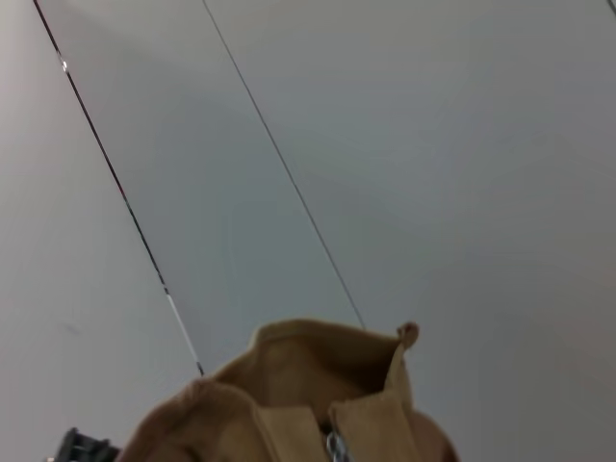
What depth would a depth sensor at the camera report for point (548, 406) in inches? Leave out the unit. 22.5
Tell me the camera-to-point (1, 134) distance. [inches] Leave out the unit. 38.0
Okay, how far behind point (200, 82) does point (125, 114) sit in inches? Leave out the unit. 6.3
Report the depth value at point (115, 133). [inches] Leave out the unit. 39.6
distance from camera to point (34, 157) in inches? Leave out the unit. 38.7
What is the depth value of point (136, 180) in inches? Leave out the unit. 39.4
